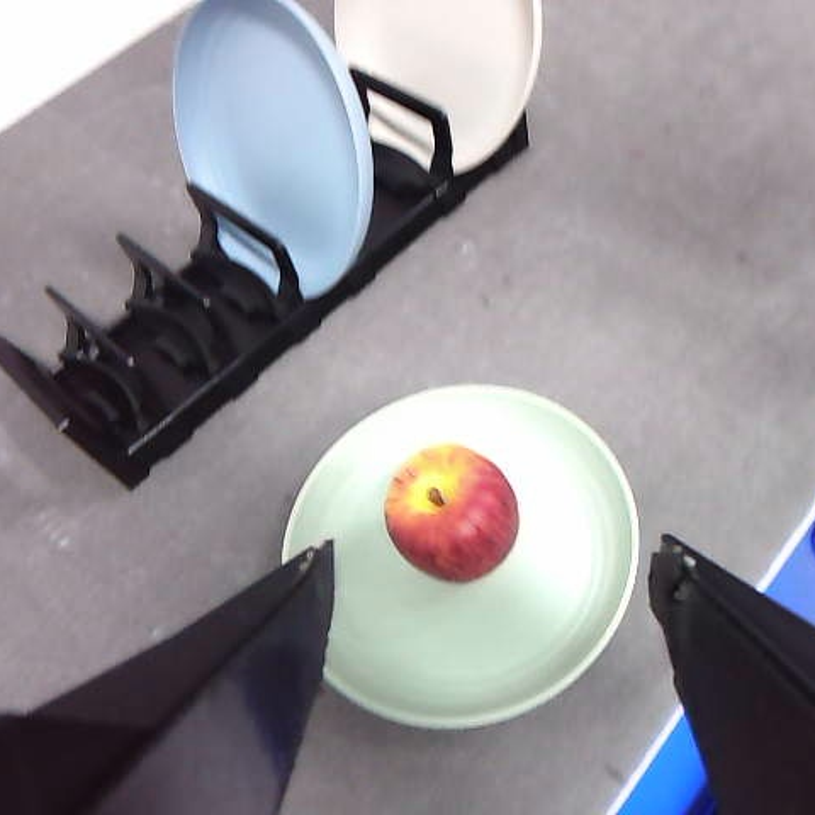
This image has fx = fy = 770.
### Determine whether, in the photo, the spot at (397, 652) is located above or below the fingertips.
The spot at (397, 652) appears below the fingertips in the photo.

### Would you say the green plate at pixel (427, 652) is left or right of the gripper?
My answer: left.

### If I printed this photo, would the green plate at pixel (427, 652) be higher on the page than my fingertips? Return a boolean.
False.

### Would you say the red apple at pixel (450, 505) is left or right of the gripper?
My answer: left.

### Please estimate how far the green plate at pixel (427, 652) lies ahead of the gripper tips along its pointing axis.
Roughly 9.3in ahead of the tips.

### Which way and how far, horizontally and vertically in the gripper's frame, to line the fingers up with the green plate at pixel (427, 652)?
You'd move 1.5in to the left and 8.0in down.

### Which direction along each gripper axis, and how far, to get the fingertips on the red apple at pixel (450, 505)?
Move the gripper 0.9in to the left, 4.9in down and 10.3in forward.

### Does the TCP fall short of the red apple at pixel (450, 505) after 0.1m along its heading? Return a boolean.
True

